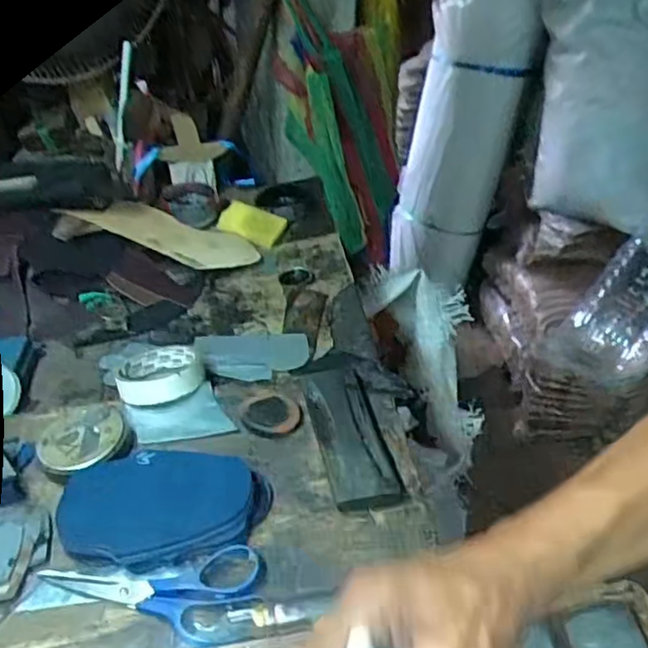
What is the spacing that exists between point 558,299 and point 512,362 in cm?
20.9

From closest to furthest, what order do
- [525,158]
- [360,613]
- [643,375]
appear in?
[360,613]
[643,375]
[525,158]

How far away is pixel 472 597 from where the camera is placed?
0.973 ft

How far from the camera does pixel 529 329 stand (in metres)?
1.786

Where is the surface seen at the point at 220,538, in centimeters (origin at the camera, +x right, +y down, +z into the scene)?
(-7.8, 16.1, 48.7)

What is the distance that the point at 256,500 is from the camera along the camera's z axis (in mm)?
518

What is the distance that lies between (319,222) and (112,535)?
20.52 inches

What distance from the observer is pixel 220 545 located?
485 millimetres

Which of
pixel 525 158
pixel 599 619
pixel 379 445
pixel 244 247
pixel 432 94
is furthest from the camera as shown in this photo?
pixel 525 158

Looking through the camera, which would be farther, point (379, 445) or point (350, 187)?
point (350, 187)

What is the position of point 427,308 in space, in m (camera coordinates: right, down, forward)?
(0.154, -0.023, 0.963)

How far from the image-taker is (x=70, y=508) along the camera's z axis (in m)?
0.517

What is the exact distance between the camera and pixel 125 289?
0.779 m

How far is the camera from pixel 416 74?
2.323m

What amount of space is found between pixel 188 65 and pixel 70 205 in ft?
1.950

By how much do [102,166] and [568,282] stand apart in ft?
4.204

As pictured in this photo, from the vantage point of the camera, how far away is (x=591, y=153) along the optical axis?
1766 mm

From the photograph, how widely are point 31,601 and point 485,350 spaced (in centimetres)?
166.2

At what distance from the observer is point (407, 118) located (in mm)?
2361

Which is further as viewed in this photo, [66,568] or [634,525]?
[66,568]

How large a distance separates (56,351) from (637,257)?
1.311 meters

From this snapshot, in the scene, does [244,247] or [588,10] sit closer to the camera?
[244,247]

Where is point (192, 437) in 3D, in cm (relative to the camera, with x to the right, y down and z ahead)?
(-11.8, 10.2, 58.1)
